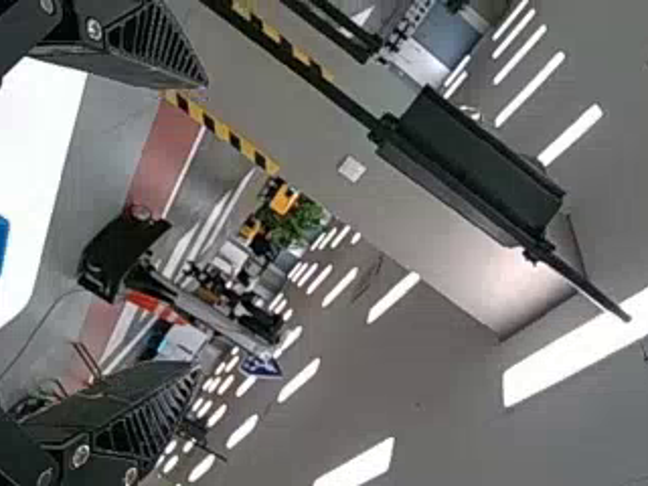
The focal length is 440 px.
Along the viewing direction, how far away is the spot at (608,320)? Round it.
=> approx. 215 centimetres
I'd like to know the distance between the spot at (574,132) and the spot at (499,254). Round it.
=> approx. 210 centimetres
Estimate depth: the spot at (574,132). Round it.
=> approx. 384 centimetres
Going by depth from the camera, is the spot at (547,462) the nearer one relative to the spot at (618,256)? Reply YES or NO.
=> YES
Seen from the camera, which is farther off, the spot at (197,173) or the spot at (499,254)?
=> the spot at (197,173)
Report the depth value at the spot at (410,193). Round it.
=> approx. 253 centimetres
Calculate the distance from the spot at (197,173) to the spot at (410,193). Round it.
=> approx. 254 centimetres
